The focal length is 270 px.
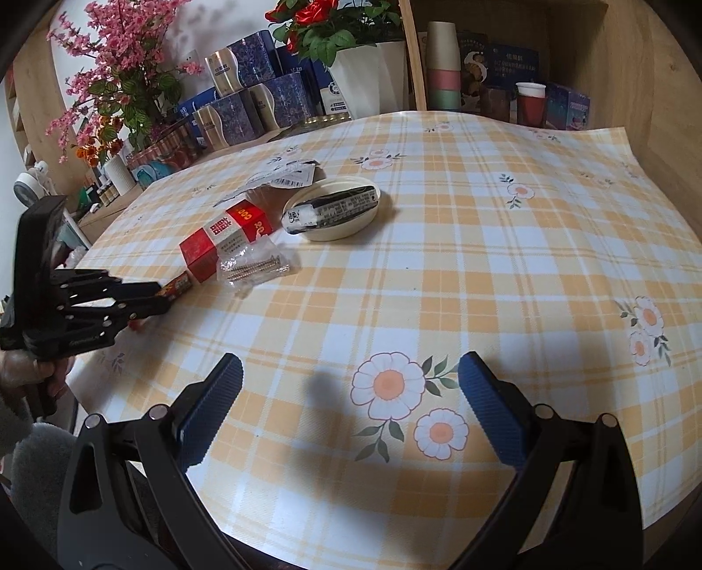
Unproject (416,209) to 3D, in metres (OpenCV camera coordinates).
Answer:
(0.058, -0.065, 0.234)

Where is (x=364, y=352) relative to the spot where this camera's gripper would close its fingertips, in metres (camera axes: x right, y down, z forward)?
(0.006, 0.004, 0.021)

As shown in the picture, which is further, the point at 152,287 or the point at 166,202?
the point at 166,202

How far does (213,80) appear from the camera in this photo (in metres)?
0.57

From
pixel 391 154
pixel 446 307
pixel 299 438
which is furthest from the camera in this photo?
pixel 391 154

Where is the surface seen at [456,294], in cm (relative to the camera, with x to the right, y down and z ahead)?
(6.7, 0.8, 16.4)

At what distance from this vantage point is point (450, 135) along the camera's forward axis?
0.35 m

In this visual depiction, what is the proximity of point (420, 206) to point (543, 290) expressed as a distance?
0.13m

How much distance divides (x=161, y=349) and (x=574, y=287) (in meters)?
0.32

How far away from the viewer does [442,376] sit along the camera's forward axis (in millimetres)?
131

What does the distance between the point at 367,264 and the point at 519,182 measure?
0.20m

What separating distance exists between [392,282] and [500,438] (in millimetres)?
126

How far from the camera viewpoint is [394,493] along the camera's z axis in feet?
0.31

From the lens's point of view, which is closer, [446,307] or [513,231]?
[446,307]

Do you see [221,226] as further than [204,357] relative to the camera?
Yes

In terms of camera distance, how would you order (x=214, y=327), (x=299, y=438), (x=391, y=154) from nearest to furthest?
(x=299, y=438) → (x=214, y=327) → (x=391, y=154)

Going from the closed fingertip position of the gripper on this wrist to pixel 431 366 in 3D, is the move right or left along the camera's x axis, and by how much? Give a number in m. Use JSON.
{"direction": "right", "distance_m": 0.042}

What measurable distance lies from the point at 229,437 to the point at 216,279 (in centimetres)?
14.3

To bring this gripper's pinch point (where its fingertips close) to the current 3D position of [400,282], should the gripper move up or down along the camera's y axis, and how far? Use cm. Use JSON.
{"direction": "up", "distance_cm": 3.6}

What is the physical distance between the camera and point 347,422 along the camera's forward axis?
4.90 inches

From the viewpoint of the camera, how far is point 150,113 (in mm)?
696

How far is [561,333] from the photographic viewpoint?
0.13m

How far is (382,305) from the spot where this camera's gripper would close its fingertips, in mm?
50

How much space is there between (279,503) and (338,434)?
0.166ft

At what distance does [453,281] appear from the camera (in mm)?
172

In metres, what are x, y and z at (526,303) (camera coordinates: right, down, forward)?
(0.113, 0.014, 0.147)

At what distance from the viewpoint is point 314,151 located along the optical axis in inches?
15.49
